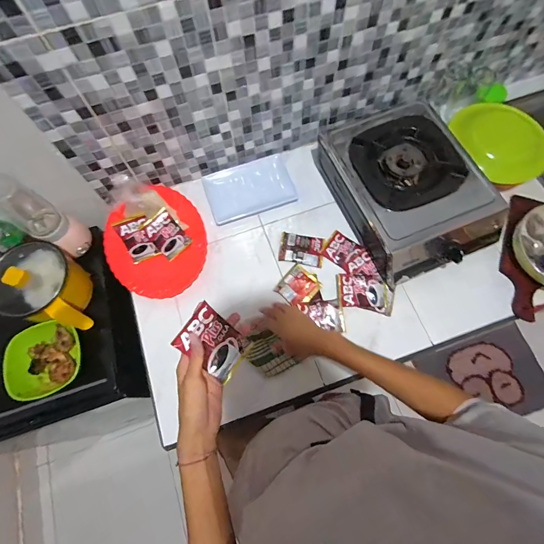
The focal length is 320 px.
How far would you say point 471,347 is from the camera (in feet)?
4.559

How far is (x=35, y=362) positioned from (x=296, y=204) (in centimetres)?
68.4

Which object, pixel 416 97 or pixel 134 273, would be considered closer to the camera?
pixel 134 273

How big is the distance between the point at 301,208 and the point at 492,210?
0.394 metres

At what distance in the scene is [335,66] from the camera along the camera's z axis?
2.227 feet

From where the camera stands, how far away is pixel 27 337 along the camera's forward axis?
70.8 centimetres

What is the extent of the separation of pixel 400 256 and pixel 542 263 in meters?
0.308

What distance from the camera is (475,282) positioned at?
2.492 ft

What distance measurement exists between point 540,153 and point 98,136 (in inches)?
38.35

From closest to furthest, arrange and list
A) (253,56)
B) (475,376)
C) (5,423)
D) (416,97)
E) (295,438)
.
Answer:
(295,438)
(253,56)
(5,423)
(416,97)
(475,376)

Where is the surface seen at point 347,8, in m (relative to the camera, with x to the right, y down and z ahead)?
(0.134, -0.471, 0.581)

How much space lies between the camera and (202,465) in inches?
15.83

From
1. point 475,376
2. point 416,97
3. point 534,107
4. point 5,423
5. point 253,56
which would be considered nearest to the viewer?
point 253,56

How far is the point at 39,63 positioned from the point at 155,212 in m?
0.315

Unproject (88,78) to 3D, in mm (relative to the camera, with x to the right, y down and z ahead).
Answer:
(-307, -324, 543)

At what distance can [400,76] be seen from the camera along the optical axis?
76.8 cm

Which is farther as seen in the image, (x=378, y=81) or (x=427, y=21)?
(x=378, y=81)

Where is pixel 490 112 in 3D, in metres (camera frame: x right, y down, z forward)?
(0.515, -0.376, 0.767)

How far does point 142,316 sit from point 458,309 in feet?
2.402

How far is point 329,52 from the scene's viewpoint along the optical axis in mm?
648

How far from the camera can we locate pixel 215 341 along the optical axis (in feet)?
1.517

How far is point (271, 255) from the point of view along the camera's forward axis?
767 mm

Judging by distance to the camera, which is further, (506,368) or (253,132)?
(506,368)
